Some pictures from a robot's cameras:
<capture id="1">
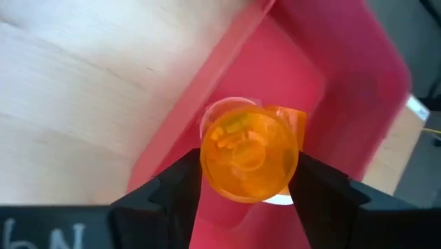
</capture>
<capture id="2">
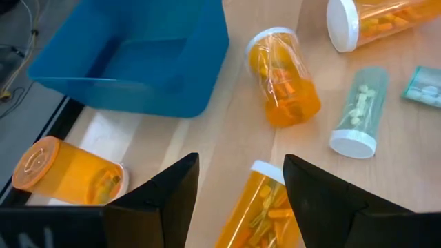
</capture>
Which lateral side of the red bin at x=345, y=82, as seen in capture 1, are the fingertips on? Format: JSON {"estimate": "left"}
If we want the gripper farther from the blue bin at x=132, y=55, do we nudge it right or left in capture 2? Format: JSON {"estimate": "right"}
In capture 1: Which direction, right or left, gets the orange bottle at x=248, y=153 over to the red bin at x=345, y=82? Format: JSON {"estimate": "right"}
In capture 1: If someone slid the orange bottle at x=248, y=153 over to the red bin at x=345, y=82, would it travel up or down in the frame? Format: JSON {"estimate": "up"}
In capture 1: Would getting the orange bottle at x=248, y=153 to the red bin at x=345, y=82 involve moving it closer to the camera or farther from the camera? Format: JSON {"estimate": "farther"}
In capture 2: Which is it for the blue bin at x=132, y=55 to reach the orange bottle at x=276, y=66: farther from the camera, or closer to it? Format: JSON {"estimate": "closer"}
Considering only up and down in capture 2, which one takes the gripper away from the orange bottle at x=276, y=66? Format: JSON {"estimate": "down"}
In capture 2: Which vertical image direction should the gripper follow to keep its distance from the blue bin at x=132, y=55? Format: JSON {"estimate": "down"}
